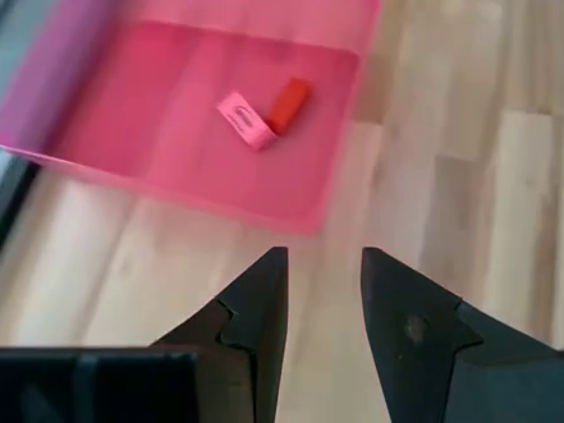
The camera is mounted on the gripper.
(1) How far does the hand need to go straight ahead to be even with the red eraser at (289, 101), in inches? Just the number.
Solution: 9.7
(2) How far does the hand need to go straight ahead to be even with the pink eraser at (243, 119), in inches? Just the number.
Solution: 9.5
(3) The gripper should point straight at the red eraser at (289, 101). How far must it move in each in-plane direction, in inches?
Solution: left: 0.5, up: 0.5
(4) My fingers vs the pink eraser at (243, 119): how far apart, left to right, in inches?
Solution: left: 2.0
